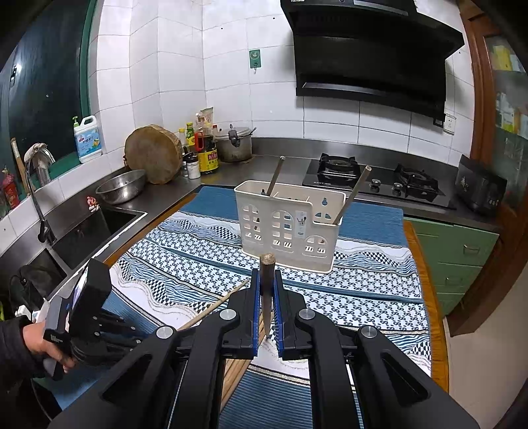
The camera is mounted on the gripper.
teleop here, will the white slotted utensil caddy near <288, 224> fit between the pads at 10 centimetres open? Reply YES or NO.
NO
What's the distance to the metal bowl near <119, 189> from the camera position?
roughly 71.8 centimetres
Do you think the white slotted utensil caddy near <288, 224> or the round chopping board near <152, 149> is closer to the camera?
the white slotted utensil caddy
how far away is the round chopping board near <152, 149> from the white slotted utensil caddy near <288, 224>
roughly 82.6 centimetres
